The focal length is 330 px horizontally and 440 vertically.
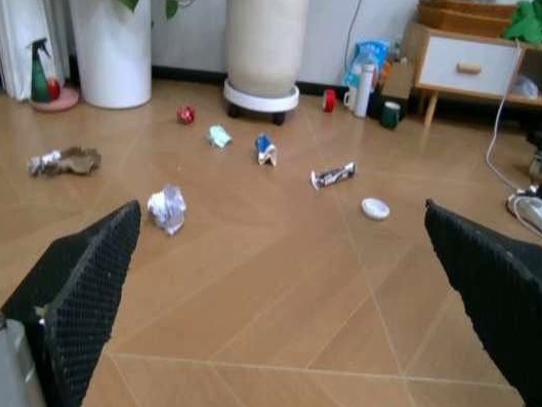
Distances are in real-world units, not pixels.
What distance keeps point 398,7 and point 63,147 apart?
1818mm

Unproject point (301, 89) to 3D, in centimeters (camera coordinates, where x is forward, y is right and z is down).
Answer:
(206.6, 18.8, -52.9)

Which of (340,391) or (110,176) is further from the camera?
(110,176)

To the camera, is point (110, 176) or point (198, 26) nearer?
point (110, 176)

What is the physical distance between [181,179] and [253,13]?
2.200 ft

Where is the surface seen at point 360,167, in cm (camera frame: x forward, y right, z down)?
(138.5, 36.5, -11.1)

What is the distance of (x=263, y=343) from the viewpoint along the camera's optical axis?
693 mm

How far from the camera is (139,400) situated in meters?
0.566

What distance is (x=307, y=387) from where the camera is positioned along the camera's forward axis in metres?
0.638

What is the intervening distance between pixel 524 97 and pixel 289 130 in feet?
4.152

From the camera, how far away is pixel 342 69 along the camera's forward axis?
2038mm

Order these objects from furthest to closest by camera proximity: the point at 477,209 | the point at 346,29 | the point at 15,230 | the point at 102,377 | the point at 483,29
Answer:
1. the point at 346,29
2. the point at 483,29
3. the point at 477,209
4. the point at 15,230
5. the point at 102,377

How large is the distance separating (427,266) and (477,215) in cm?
39.9

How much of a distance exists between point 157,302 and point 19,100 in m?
1.276

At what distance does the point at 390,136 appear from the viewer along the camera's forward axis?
5.584ft

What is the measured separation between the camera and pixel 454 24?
1.707m

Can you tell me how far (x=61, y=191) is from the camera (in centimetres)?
98.7

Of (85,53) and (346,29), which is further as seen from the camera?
(346,29)

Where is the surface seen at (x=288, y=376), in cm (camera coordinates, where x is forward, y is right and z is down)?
(64.6, 3.4, 25.3)

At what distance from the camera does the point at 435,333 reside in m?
0.785

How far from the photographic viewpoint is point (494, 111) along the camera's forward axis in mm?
2160

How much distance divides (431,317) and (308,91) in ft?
4.792

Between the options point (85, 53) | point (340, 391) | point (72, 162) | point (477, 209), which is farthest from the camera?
point (85, 53)
